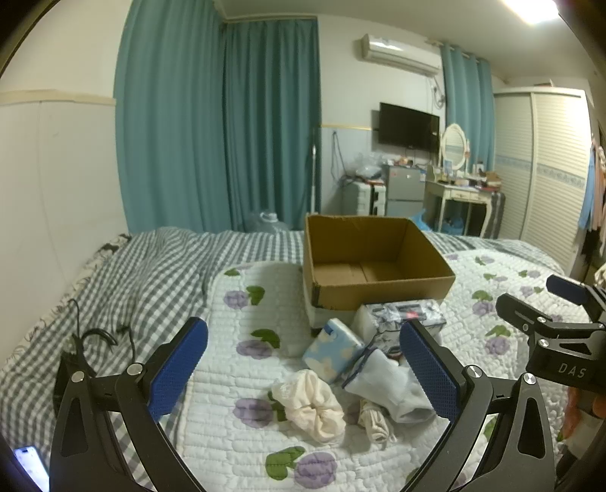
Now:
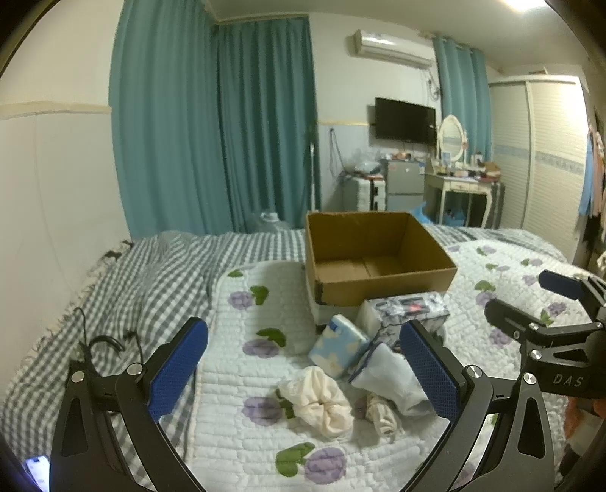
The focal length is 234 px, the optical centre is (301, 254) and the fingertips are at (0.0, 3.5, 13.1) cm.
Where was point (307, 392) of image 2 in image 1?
[300, 396]
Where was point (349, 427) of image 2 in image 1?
[341, 432]
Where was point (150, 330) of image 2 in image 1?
[143, 326]
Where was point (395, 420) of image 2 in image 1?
[388, 427]
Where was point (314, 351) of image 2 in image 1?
[308, 354]
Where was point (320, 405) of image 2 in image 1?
[313, 409]
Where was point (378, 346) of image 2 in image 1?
[373, 352]
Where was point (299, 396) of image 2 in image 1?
[291, 400]
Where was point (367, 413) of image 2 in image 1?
[359, 419]
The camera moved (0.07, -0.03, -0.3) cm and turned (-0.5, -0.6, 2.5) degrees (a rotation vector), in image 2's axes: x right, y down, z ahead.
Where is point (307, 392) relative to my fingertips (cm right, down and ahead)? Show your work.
Same point in image 1: (300, 396)
Lens distortion: too large to triangulate
Depth by eye ~ 20.6 cm
Right of the camera ~ 0.6 cm
Down from the camera ~ 13.9 cm
Offset = (right, down, depth) - fingertips = (0.6, 13.9, 20.6) - (0.0, 3.5, 13.1) = (0.6, 10.4, 7.5) cm
Would the fingertips close on that exact spot? no
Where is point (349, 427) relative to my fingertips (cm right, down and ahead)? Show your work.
Same point in image 1: (341, 432)
Lens distortion: too large to triangulate
Depth by eye ~ 19.1 cm
Right of the camera ~ 5.1 cm
Down from the camera ~ 18.0 cm
Offset = (right, down, depth) - fingertips = (5.1, 18.0, 19.1) - (0.0, 3.5, 13.1) = (5.1, 14.5, 6.0) cm
Would the fingertips close on that exact spot? no
